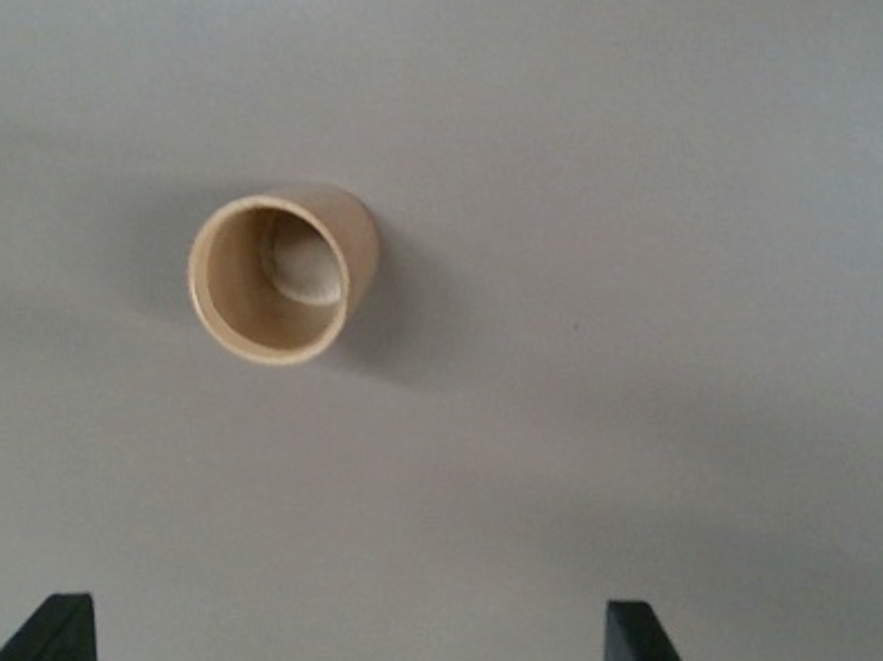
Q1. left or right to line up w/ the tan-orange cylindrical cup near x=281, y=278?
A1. Left, that's it.

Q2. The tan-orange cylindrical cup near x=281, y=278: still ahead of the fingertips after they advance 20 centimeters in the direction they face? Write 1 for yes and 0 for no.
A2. 1

